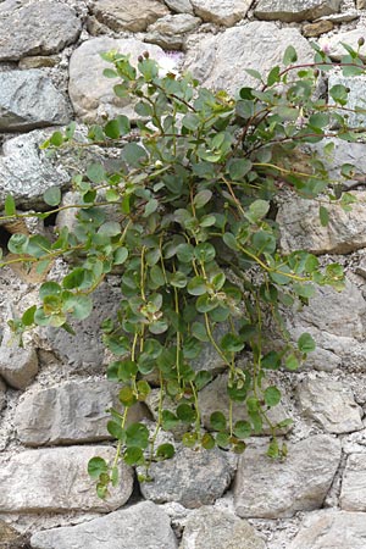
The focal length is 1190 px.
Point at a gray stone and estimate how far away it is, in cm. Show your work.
Position in the image: (70, 414)
Endpoints: (15, 423), (139, 403)
Size in pixels = sqrt((139 - 15)^2 + (423 - 403)^2) = 126 px
True size: about 26.0 cm
Distance from the camera = focal length * true size / size in pixels = 1190 * 26.0 / 126 = 245.6 cm
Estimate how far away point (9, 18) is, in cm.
274.9
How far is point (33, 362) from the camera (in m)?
2.505
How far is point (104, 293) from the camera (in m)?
2.521
